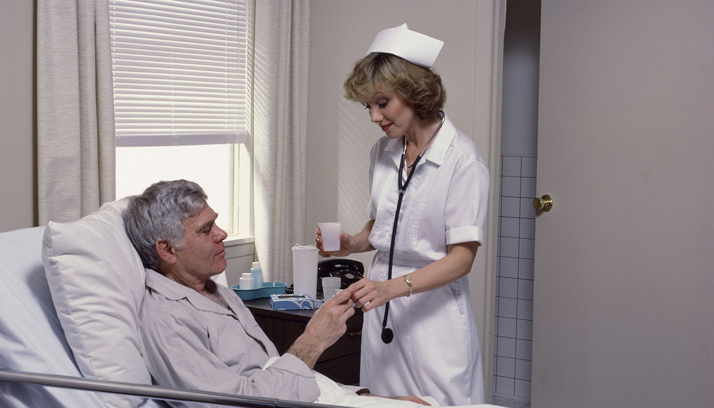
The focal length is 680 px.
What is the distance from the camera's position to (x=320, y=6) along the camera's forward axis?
3.41 meters

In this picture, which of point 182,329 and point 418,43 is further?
point 418,43

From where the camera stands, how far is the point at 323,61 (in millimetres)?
3415

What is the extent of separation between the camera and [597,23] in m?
2.94

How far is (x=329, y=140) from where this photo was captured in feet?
11.2

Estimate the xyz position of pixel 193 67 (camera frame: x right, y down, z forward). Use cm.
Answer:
(-72, -60, 300)

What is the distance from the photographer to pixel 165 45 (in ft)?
9.37

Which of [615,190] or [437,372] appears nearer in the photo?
[437,372]

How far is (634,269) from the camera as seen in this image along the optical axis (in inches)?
113

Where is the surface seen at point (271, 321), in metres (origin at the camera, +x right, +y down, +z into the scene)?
(-0.33, 0.45, 2.60)

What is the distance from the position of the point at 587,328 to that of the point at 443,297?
137cm

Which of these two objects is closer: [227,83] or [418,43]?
[418,43]

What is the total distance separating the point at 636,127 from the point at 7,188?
7.92 feet

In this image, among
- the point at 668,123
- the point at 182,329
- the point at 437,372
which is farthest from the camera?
the point at 668,123

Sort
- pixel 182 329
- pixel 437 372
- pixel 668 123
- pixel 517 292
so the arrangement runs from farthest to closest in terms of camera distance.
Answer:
pixel 517 292, pixel 668 123, pixel 437 372, pixel 182 329

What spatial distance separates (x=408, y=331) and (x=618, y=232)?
1415mm

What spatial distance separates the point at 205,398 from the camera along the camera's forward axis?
1080 mm

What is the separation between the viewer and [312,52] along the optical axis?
11.3 ft

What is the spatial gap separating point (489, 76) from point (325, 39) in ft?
2.94

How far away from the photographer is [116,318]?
148 centimetres

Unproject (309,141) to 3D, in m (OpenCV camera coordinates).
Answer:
(-0.24, -0.32, 3.50)

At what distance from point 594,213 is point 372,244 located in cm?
137

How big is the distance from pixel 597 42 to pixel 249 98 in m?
1.60
